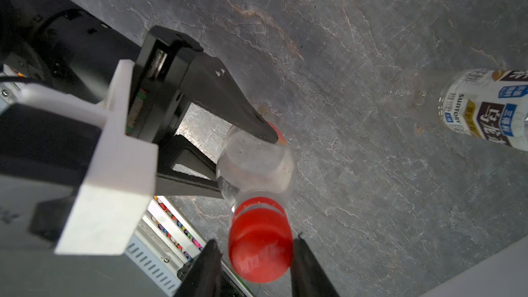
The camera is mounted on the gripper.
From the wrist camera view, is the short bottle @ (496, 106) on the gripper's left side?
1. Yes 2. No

2

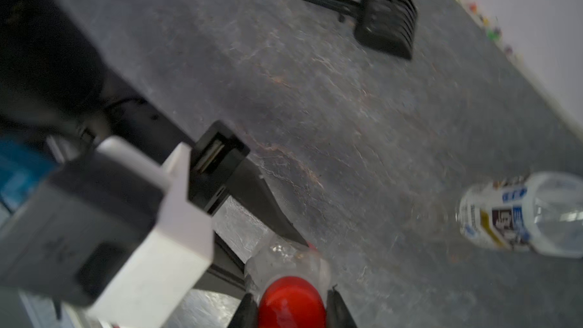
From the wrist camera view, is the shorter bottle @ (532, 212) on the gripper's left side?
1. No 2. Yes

1

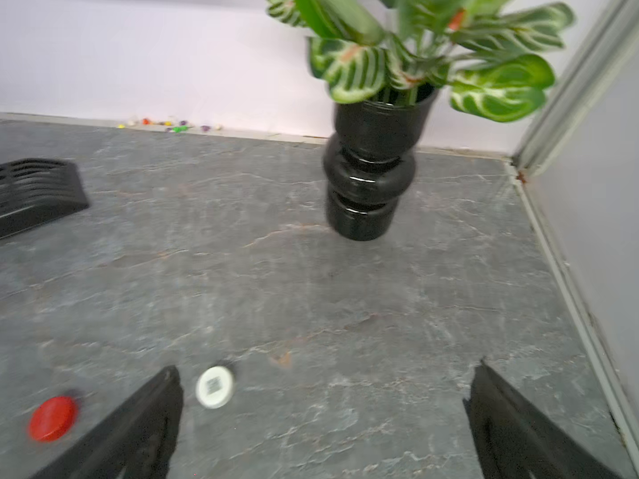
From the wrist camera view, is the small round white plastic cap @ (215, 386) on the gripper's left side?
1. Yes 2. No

1

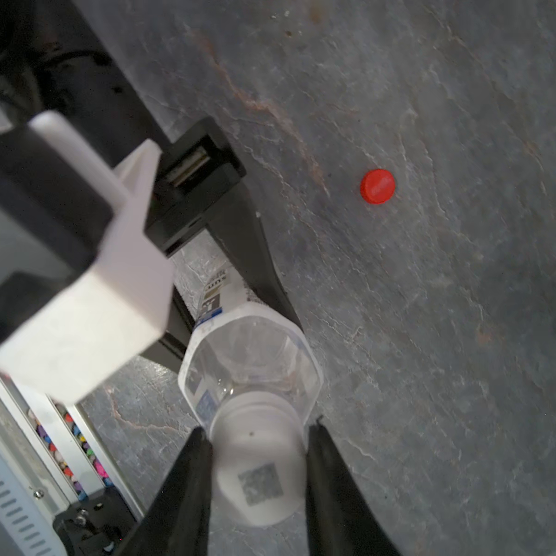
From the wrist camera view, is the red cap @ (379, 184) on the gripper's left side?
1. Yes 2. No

2

